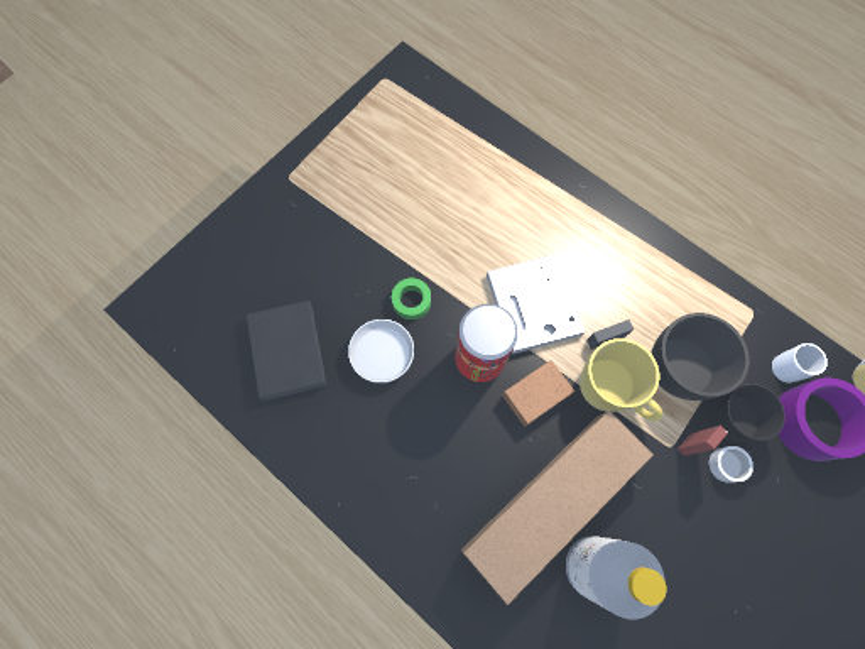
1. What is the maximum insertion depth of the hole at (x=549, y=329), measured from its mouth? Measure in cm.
1.2 centimetres
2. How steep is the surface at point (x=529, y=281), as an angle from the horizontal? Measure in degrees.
0 degrees
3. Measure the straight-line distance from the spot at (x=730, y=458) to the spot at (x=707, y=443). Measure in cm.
9.9 centimetres
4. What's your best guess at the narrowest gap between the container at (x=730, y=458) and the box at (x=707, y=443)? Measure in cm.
2.3 centimetres
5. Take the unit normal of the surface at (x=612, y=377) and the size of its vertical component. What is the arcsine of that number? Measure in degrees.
90 degrees
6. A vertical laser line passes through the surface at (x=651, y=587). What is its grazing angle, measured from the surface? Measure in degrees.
90 degrees
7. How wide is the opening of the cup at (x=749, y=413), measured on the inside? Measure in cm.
6.4 centimetres
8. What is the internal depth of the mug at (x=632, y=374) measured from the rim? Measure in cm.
6.5 centimetres
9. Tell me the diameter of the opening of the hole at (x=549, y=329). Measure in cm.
1.7 centimetres
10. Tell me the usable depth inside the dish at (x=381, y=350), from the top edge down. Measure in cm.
1.6 centimetres
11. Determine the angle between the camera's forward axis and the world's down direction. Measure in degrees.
18 degrees
